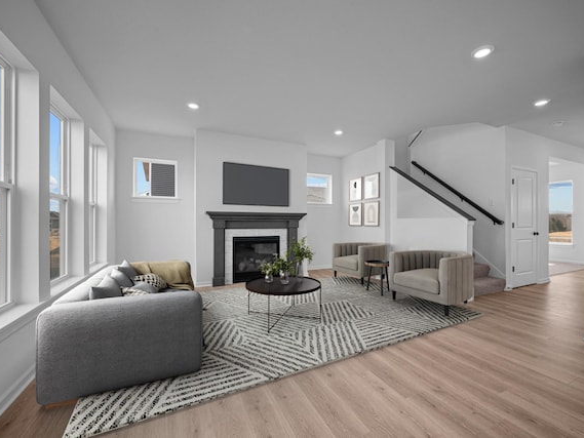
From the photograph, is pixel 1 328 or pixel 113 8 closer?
pixel 1 328

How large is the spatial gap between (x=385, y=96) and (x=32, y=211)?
12.5ft

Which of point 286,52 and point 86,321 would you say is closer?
point 86,321

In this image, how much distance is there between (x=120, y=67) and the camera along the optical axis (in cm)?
292

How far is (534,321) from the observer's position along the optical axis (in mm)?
3039

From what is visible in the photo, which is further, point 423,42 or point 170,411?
point 423,42

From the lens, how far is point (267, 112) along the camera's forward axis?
4.09m

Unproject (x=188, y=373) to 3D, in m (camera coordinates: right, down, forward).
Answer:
(-0.76, 1.14, 2.02)

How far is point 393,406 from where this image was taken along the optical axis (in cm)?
167

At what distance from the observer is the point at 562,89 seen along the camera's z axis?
10.5ft

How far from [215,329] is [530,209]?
5.55 metres

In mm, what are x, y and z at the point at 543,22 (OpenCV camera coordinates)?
(2002, -1568, 2112)

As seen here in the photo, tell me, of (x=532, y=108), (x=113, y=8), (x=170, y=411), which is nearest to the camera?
(x=170, y=411)

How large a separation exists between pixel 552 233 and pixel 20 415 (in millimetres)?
10947

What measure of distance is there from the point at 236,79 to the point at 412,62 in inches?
74.5

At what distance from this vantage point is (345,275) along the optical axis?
574 cm

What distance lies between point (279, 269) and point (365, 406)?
1.73 meters

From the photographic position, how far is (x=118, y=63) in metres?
2.84

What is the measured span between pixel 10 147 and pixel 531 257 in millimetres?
6966

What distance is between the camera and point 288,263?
3.22m

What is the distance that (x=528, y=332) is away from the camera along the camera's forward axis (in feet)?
8.98

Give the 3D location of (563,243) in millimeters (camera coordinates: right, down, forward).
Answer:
(7360, 667, 7162)

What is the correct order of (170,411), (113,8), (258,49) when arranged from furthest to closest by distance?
1. (258,49)
2. (113,8)
3. (170,411)
